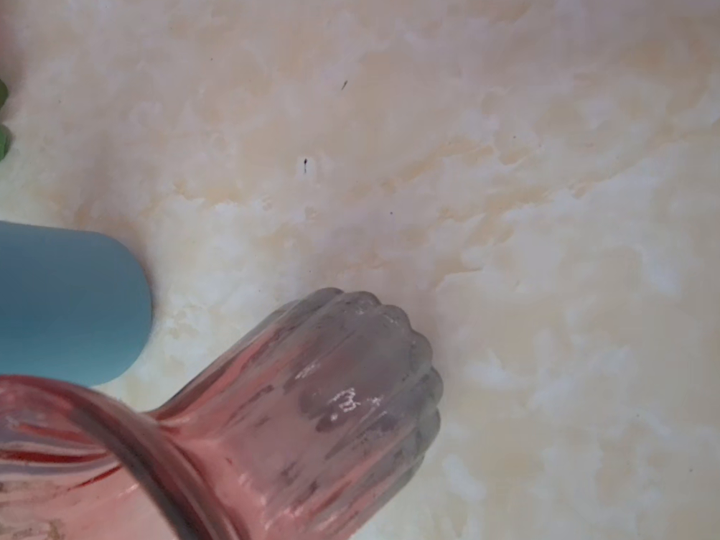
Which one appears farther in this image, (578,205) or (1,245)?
(578,205)

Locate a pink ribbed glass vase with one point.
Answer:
(308, 401)

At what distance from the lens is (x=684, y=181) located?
27.7 centimetres

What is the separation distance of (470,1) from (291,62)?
101 mm

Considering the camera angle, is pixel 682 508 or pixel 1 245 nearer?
pixel 1 245

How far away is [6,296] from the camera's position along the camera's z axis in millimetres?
185

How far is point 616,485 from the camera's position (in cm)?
27.1

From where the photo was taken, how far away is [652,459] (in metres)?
0.271

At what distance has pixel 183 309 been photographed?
0.996ft

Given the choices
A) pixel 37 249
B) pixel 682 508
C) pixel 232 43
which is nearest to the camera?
pixel 37 249

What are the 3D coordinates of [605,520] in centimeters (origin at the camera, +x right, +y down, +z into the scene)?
(11.9, 12.0, 27.1)

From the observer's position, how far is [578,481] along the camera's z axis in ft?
0.896

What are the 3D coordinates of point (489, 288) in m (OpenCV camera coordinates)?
(0.065, 0.011, 0.283)

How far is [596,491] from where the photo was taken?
0.272 m

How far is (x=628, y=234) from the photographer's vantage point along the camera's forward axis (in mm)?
278

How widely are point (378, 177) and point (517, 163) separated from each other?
7.1cm

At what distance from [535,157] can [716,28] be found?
0.089m

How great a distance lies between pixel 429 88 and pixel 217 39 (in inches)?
5.40
